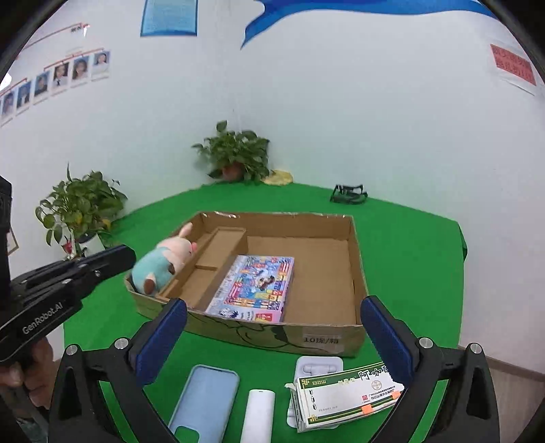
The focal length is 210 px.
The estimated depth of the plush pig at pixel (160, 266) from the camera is 43.4 centimetres.
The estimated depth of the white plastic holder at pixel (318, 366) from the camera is 24.7 centimetres.
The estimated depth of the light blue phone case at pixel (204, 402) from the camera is 21.9 centimetres.
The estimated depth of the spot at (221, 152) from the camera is 115.8 centimetres.
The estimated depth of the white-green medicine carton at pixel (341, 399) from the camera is 16.9 centimetres.
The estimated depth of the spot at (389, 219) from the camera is 69.1 centimetres.
